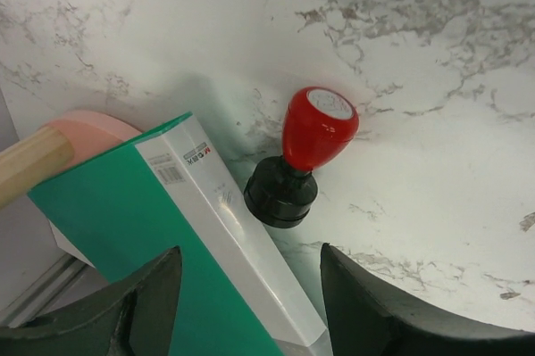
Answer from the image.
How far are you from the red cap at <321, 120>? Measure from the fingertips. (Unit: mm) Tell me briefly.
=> Around 68 millimeters, I'd say.
